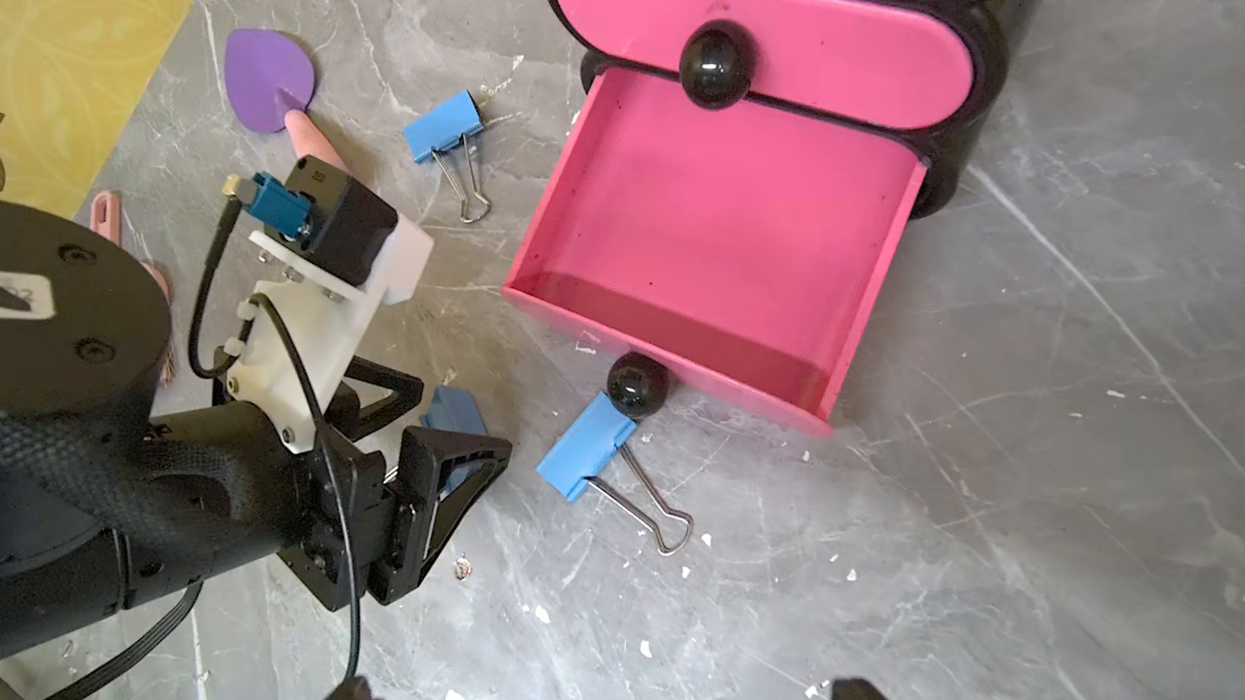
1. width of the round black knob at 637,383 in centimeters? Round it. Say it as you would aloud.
Three centimetres
